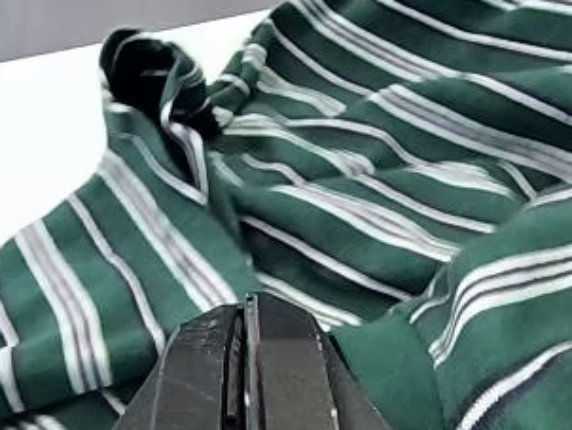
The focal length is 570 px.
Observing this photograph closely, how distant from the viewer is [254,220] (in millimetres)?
221

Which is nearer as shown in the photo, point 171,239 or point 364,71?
point 171,239

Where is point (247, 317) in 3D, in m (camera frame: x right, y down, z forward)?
(-0.006, 0.015, 0.085)

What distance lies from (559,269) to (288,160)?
12.2 cm

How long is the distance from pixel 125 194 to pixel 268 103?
0.311 ft

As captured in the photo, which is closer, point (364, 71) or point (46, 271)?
point (46, 271)

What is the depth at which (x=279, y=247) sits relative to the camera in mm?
216

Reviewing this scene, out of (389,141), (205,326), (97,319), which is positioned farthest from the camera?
(389,141)

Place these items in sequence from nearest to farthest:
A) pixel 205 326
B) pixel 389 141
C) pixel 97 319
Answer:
pixel 205 326
pixel 97 319
pixel 389 141

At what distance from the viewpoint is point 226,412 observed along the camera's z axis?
0.065m

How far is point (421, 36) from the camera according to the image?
0.984ft

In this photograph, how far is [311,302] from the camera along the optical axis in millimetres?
201

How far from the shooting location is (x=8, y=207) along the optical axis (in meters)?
0.268

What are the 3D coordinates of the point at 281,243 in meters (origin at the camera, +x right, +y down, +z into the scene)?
(-0.002, 0.011, 0.217)

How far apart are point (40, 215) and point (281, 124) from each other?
12.2 cm

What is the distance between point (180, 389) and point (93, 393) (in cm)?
13.0

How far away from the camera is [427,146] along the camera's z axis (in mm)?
250

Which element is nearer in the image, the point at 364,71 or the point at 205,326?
the point at 205,326

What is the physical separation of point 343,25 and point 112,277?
0.184 meters

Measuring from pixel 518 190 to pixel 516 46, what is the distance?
0.080 metres

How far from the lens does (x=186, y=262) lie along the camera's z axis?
0.205 meters

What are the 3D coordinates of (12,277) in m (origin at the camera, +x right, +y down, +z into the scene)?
(-0.109, 0.024, 0.215)

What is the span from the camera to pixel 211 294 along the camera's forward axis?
19.4 centimetres
